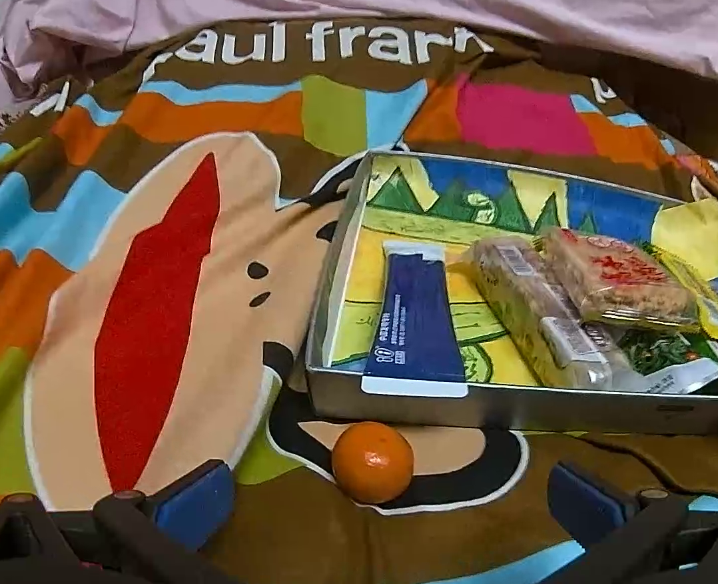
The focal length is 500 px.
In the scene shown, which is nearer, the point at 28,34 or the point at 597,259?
the point at 597,259

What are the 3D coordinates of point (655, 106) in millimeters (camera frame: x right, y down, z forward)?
(508, -342, 711)

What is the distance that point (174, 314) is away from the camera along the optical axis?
0.251 metres

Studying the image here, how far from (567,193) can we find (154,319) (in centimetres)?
33.3

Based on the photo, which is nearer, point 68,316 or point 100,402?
point 100,402

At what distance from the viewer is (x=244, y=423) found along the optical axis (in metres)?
0.181

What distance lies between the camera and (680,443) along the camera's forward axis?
0.199 meters

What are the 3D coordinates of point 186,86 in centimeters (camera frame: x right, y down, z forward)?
(-16.1, -19.3, 41.2)

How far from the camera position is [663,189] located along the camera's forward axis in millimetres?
429

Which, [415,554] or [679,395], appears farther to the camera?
[679,395]

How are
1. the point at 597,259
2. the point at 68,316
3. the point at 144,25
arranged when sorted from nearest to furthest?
the point at 68,316, the point at 597,259, the point at 144,25

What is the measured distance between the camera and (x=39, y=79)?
530 mm

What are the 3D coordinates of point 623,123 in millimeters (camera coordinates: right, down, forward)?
(287, -195, 469)

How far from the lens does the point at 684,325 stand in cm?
22.8

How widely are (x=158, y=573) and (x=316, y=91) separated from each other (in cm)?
41.9

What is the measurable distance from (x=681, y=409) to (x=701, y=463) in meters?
0.029

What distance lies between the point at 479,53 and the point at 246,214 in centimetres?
30.9

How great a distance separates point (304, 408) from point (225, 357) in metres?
0.044

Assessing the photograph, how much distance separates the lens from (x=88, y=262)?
25.3 centimetres

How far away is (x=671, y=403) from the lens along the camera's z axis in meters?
0.195

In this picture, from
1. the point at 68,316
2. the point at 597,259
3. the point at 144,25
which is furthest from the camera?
the point at 144,25

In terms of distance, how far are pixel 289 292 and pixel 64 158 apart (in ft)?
0.747

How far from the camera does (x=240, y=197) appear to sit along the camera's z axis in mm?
330
